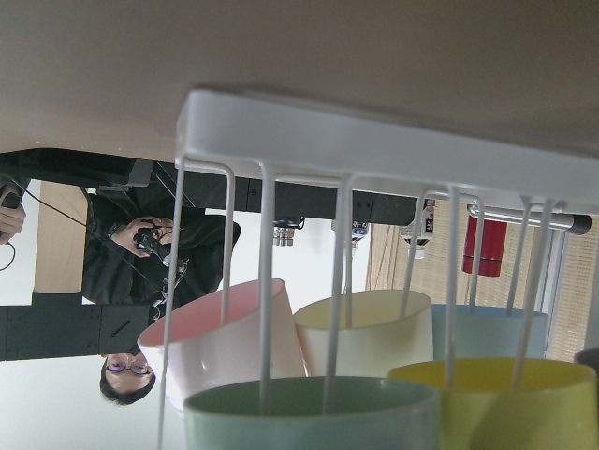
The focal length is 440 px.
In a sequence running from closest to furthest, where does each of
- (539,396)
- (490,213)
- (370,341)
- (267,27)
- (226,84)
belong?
(267,27), (226,84), (539,396), (370,341), (490,213)

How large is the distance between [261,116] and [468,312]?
183 millimetres

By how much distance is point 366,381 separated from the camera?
6.32 inches

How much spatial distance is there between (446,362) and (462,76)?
4.47 inches

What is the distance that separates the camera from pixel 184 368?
0.19 m

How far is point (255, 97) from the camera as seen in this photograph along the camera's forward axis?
0.331 feet

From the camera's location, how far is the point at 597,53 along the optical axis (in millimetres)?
57

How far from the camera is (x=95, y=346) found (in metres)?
1.03

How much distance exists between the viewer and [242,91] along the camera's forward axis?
3.94 inches

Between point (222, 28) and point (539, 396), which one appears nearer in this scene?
point (222, 28)

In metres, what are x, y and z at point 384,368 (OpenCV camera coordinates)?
(0.040, 0.067, 0.205)

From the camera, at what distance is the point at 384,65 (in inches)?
2.82

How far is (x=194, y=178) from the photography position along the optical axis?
1.605ft

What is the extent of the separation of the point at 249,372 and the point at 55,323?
96.5 cm

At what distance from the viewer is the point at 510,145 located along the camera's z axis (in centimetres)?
12.5

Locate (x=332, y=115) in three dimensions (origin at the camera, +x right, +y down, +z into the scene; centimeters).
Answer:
(0.8, -2.7, 10.7)

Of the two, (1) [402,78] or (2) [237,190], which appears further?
(2) [237,190]

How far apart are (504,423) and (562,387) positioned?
0.02m

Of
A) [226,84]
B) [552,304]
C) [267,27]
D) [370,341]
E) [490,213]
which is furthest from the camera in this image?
[552,304]

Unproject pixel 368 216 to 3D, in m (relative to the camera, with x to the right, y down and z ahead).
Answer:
(0.095, -0.016, 0.607)

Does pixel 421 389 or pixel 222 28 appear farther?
pixel 421 389

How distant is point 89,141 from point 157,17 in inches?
10.65

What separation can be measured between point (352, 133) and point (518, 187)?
0.180 feet
